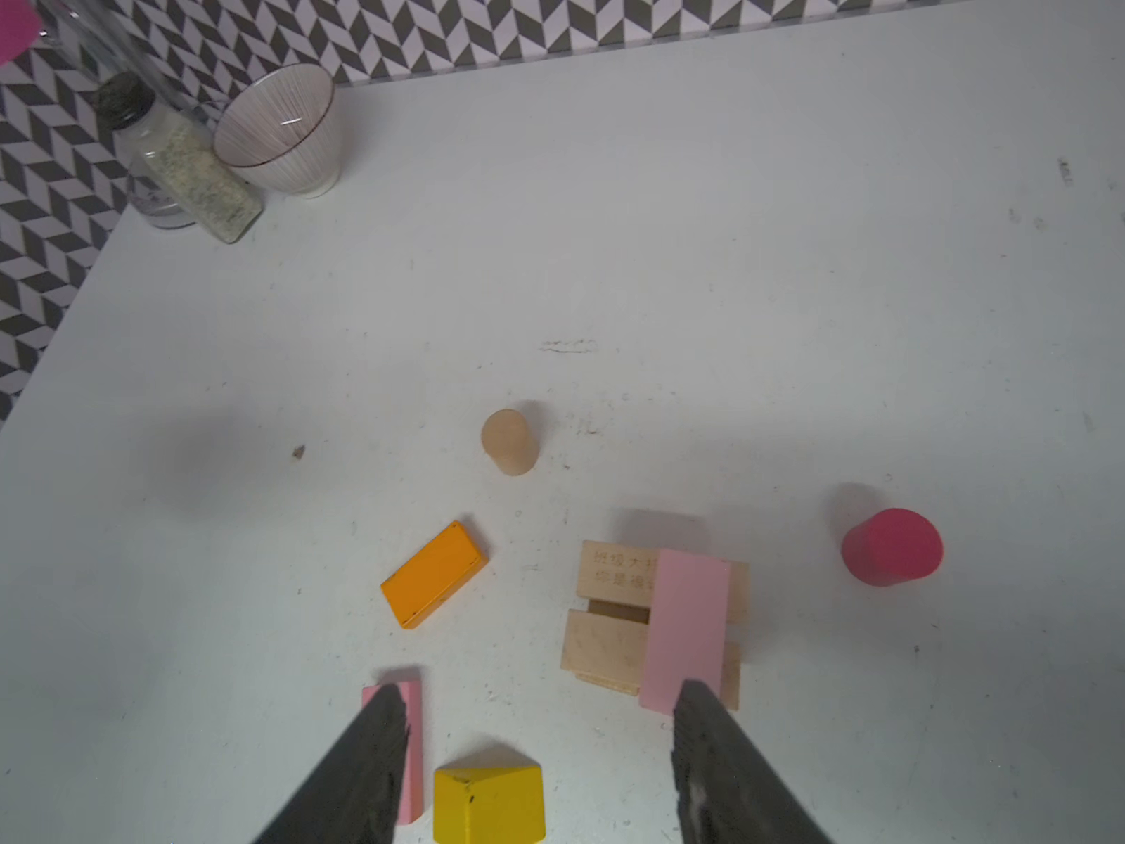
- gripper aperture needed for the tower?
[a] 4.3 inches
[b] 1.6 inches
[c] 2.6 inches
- c
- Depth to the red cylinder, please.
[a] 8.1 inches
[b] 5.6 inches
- a
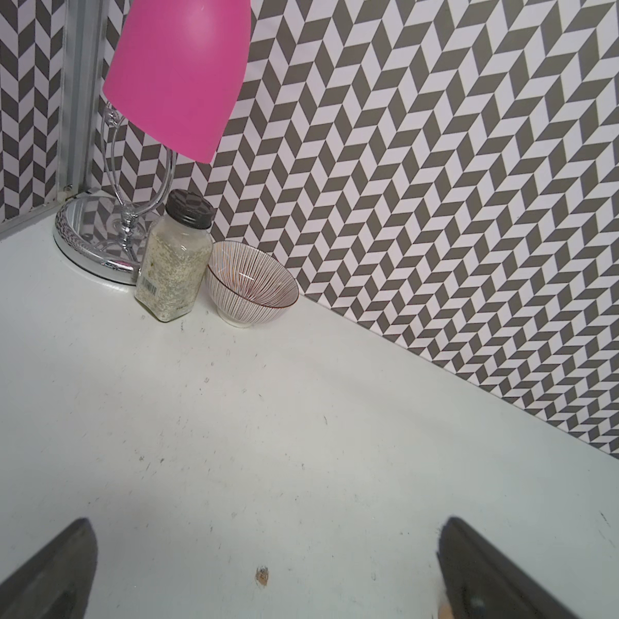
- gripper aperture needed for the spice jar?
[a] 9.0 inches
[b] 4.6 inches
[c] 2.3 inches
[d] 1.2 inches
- c
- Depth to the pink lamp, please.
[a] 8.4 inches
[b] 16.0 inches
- a
